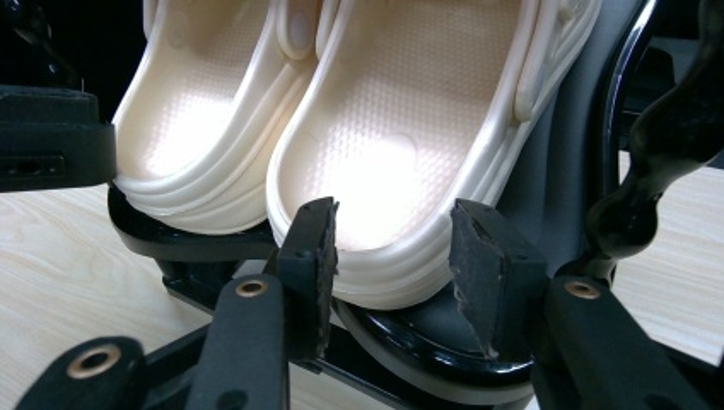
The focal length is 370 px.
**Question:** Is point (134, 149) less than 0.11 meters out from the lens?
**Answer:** No.

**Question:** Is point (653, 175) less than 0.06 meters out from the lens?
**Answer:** No.

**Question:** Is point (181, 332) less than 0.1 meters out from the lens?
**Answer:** No.

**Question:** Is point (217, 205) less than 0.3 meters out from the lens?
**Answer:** Yes.

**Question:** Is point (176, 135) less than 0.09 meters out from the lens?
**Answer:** No.

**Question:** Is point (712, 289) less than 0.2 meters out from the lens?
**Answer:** No.

